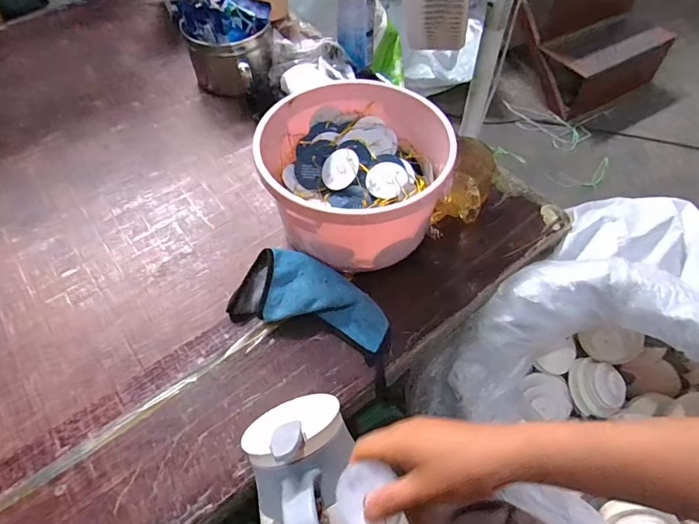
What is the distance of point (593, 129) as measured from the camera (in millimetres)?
1948

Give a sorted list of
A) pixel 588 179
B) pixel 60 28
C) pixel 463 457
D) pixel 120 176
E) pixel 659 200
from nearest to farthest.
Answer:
pixel 463 457 < pixel 659 200 < pixel 120 176 < pixel 60 28 < pixel 588 179

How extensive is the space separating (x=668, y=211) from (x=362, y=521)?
1.833 ft

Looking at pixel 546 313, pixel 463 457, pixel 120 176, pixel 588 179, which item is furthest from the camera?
pixel 588 179

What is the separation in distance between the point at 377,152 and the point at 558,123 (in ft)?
5.749

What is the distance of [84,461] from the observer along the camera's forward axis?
18.08 inches

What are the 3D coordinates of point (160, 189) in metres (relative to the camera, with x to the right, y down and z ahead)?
(-0.262, -0.101, 0.664)

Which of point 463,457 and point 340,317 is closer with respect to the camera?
point 463,457

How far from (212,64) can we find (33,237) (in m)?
0.363

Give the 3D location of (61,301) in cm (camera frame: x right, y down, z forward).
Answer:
(-33.4, 4.7, 56.4)

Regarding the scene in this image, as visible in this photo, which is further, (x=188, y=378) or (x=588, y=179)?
(x=588, y=179)

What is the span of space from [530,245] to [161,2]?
0.879 meters

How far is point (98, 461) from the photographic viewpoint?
45.8cm

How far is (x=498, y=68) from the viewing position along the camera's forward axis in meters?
0.897

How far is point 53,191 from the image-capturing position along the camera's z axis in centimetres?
66.5

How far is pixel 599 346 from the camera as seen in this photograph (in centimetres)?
61.0

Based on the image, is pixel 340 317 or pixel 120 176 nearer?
pixel 340 317

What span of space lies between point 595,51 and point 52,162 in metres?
2.004

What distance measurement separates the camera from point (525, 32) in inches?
81.41

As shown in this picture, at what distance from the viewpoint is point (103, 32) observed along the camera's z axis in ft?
2.966

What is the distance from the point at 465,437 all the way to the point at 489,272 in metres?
0.282

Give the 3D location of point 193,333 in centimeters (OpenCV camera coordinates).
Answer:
(-17.5, 8.1, 53.3)

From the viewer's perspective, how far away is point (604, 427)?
307 mm
